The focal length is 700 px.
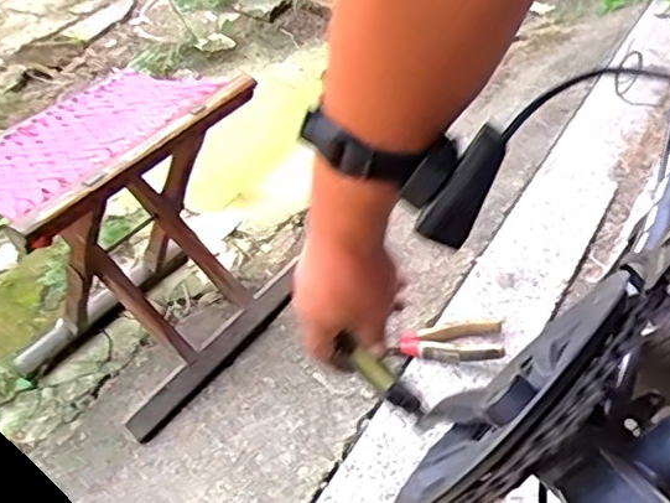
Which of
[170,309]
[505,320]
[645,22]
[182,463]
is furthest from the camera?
[645,22]

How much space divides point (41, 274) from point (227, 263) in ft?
0.92

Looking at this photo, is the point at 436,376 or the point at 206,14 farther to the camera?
the point at 206,14

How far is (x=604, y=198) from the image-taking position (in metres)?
1.07

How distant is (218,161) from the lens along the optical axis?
1.33m

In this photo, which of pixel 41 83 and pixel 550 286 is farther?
pixel 41 83

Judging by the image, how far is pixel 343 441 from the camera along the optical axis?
2.340ft

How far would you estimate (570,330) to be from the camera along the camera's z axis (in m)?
0.42

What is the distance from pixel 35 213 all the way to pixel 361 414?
1.250ft

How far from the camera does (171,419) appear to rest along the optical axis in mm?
777

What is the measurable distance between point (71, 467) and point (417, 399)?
42.8cm

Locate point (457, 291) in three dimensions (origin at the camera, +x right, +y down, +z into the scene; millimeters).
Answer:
(149, 49, 853)

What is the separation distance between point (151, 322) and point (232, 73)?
87.8 centimetres

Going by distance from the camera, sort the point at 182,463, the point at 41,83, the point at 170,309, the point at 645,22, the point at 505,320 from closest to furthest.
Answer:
the point at 182,463, the point at 505,320, the point at 170,309, the point at 645,22, the point at 41,83

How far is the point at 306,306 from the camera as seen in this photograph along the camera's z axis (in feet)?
1.54

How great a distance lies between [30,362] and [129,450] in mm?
224

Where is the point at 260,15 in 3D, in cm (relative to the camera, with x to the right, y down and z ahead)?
(-17.7, -56.3, 166.3)

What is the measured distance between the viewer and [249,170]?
141.8cm

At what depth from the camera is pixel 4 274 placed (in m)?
1.04

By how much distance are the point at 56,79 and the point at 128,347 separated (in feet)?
2.92

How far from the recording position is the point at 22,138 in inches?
30.69

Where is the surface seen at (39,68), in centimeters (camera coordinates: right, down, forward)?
(-65.4, -40.4, 153.2)

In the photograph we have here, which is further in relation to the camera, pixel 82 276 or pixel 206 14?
pixel 206 14
